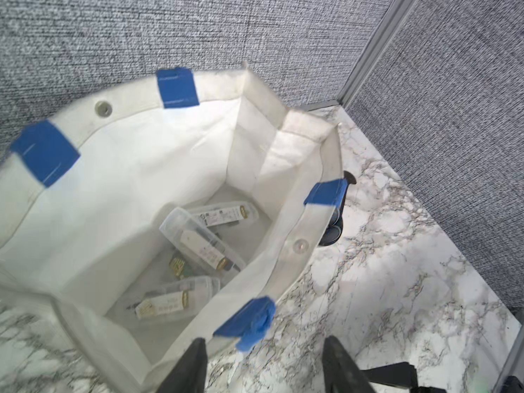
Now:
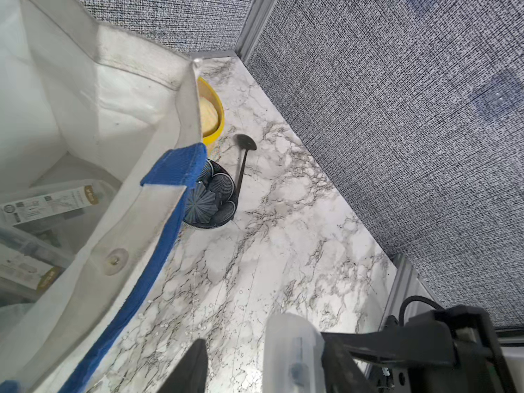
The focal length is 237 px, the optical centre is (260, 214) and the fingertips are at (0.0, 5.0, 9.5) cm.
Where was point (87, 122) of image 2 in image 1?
[253, 164]
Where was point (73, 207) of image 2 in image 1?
[233, 219]
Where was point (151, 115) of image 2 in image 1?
[298, 159]
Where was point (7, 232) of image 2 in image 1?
[204, 231]
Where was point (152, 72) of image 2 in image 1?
[308, 133]
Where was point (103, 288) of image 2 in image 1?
[295, 261]
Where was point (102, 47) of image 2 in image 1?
[285, 121]
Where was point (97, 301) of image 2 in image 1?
[291, 268]
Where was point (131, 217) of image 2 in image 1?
[303, 222]
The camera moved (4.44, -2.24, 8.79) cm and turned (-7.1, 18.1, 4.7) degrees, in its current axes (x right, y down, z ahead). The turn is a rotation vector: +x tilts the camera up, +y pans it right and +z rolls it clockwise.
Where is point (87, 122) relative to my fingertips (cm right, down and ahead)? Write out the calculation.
Same point in image 1: (253, 164)
Lens distortion: small
With the camera's turn undone = (253, 164) rotated by (7.1, -18.1, -4.7) degrees = (167, 132)
Disparity in x = 167 - 87 = 80 px
Pixels from centre = 167 - 260 = -93 px
Depth = (focal length * move right - pixels from centre * move ahead) / disparity = (237 * 4.44 - (-93) * 8.79) / 80 = (1052.28 - (-817.47)) / 80 = 1869.75 / 80 = 23.4 cm
Right of the camera ≈ -17.2 cm
Down from the camera ≈ -8.5 cm
From the fingertips = (right, down, depth) - fingertips = (-17.2, -8.5, 23.4) - (0.0, 5.0, 9.5) = (-17.2, -13.5, 13.9) cm
If I closed now, would that point be between the fingertips? no
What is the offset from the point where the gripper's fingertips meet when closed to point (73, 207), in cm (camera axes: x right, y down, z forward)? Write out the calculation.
Same point in image 1: (233, 219)
Lens distortion: small
With the camera's turn undone = (233, 219) rotated by (7.1, -18.1, -4.7) degrees = (150, 194)
Disparity in x = 150 - 73 = 77 px
Pixels from centre = 150 - 260 = -110 px
Depth = (focal length * move right - pixels from centre * move ahead) / disparity = (237 * 4.44 - (-110) * 8.79) / 77 = (1052.28 - (-966.9)) / 77 = 2019.18 / 77 = 26.2 cm
Right of the camera = (x - centre x) * depth / focal length = (73 - 260) * 26.2 / 237 = -20.7 cm
Down from the camera = (y - centre y) * depth / focal length = (207 - 214) * 26.2 / 237 = -0.8 cm
From the fingertips = (right, down, depth) - fingertips = (-20.7, -0.8, 26.2) - (0.0, 5.0, 9.5) = (-20.7, -5.8, 16.7) cm
If I closed now, would that point be between the fingertips? no
